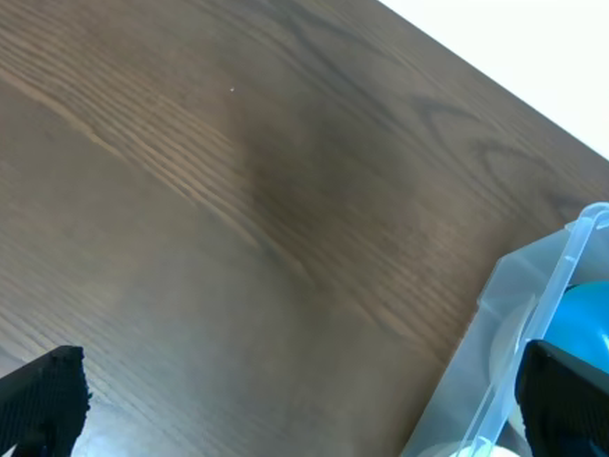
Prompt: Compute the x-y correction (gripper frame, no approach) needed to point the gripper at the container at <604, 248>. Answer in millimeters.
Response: Go 283 millimeters right and 141 millimeters down.

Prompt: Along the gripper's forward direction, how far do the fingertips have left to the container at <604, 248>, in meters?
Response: 0.279 meters along the approach axis.

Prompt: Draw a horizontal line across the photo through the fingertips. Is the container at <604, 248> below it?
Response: No.

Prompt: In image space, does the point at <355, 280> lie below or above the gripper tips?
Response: The point at <355, 280> appears above the gripper tips in the frame.

